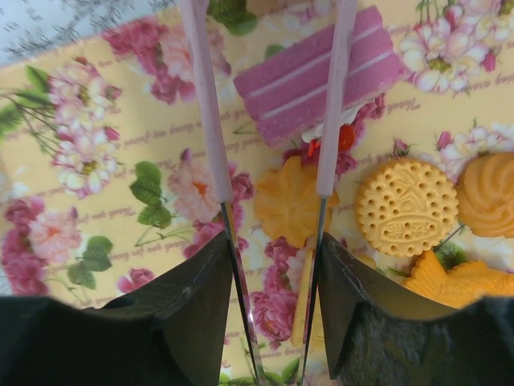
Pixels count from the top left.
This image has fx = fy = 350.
Query: Which side edge of the image does the pink cake slice at (281, 88) manage to be nearer to than the swirl biscuit at (503, 188), left or right?
Result: left
Query: With the camera held level facing north, which way from centre lies the swirl biscuit at (503, 188), east or west?
Result: east
Query: Right or left: which direction should I push the round dotted biscuit at (406, 201) to close its gap with the photo's centre line?
Result: left
Query: Wiping the photo from its left edge toward its right edge, which gets reached sooner, the pink cake slice at (281, 88) or the round dotted biscuit at (406, 201)?
Result: the pink cake slice
